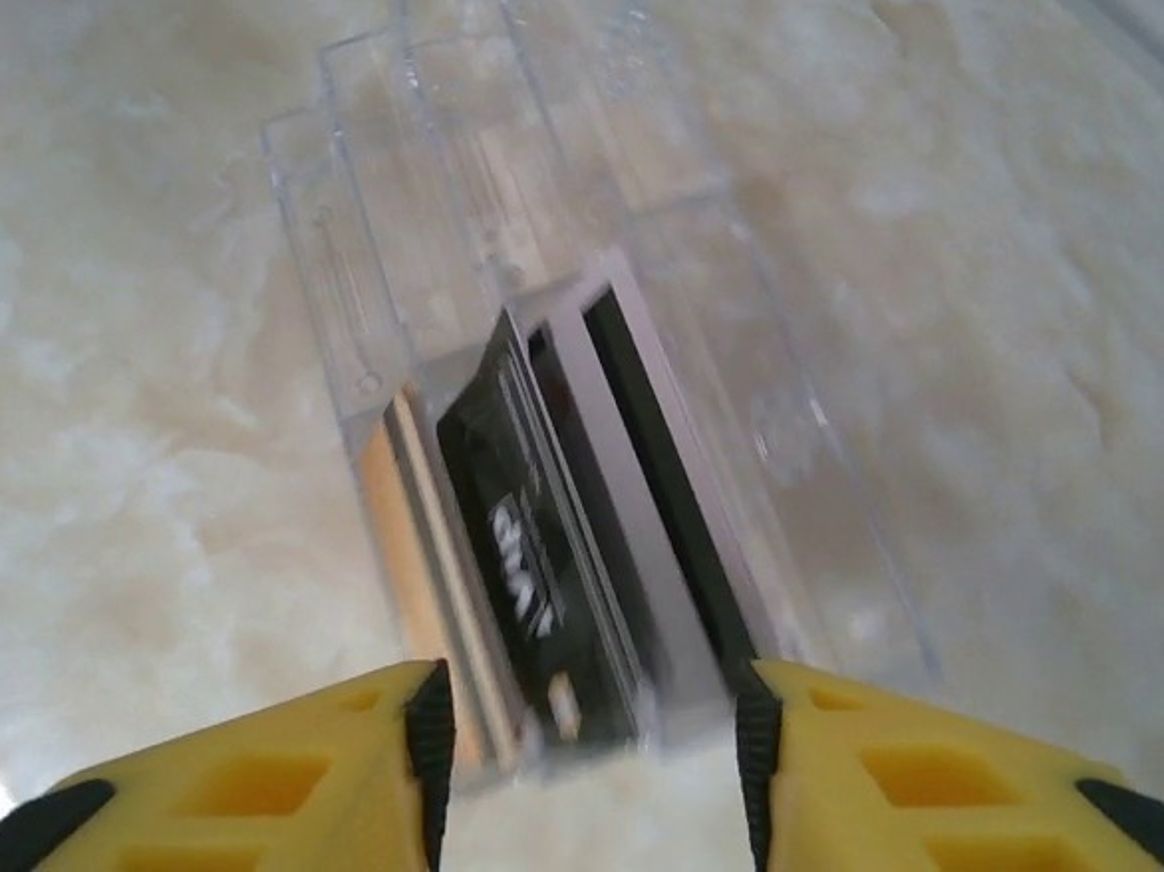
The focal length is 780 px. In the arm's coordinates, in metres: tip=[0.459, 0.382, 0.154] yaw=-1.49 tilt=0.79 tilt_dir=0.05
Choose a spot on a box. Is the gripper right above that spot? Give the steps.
Box: at (477, 157)
Spot straight below the gripper: (583, 691)
Error right in the picture ≈ -0.034 m
Error up in the picture ≈ 0.172 m
Picture right, in the arm's axes = (cos(yaw), sin(yaw)) = (cos(-1.49), sin(-1.49)) = (0.081, -0.997)
Picture up, in the arm's axes = (-sin(yaw), cos(yaw)) = (0.997, 0.081)
Move = error right × picture right + error up × picture up = -0.034 × (0.081, -0.997) + 0.172 × (0.997, 0.081) = (0.169, 0.048) m
Target = tip + move = (0.459, 0.382) + (0.169, 0.048) = (0.628, 0.430) m
Length of the move = √(0.169² + 0.048²) = 0.176 m
Lined up (within 0.02 m)? 0.176 ≥ 0.02, so no
